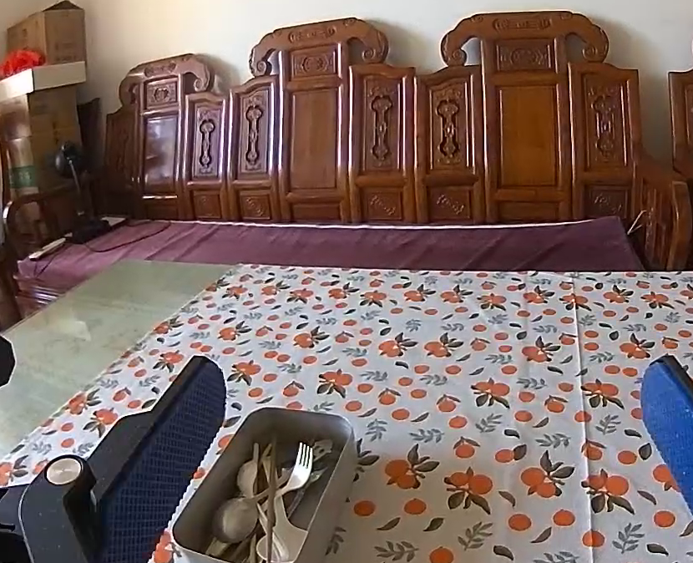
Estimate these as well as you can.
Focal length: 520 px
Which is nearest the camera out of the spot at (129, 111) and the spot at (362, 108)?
spot at (362, 108)
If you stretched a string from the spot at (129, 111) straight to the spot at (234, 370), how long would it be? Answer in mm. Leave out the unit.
1710
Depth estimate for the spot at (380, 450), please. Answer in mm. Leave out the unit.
548
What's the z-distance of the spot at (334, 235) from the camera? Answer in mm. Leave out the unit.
1567
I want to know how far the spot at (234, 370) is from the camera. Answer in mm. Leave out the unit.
736
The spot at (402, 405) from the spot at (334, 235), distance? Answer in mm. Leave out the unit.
999
